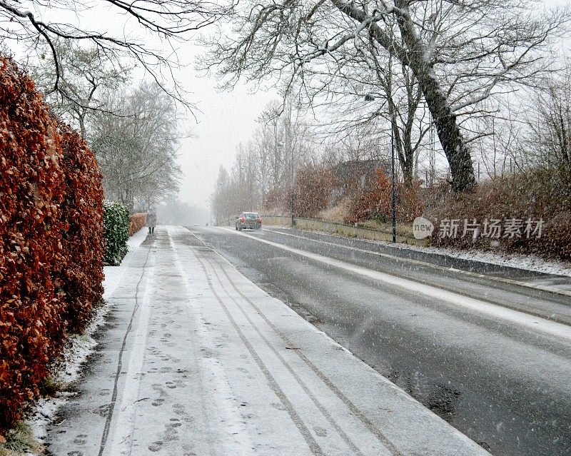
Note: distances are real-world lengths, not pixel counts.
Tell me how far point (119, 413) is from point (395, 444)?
6.80 feet

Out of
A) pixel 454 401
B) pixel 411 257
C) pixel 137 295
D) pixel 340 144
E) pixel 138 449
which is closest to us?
pixel 138 449

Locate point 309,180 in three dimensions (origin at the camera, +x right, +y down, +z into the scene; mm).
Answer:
(2140, -4280, 42156)

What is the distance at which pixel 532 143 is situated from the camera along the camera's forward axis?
702 inches

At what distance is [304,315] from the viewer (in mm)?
7969

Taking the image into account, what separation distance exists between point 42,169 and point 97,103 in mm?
14548

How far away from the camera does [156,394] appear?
3.99 metres

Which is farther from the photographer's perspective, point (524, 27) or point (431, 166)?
point (431, 166)

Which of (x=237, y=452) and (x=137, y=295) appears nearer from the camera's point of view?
(x=237, y=452)

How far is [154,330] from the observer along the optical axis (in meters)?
6.11

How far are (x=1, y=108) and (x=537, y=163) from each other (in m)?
17.6

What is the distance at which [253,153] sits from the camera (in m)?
79.8

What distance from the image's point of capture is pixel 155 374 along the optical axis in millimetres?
4461

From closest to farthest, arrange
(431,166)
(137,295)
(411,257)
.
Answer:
1. (137,295)
2. (411,257)
3. (431,166)

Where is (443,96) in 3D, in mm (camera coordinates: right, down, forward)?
(6446, -5354, 19203)

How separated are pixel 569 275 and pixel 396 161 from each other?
1911cm

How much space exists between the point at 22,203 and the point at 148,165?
25577 mm

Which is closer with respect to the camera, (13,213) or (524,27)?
(13,213)

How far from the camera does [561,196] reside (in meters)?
14.5

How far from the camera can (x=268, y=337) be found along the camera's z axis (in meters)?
6.03

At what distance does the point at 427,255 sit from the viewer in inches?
696

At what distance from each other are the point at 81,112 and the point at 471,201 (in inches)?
602

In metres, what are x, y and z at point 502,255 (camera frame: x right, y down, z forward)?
(7.35, 0.94, 15.94)
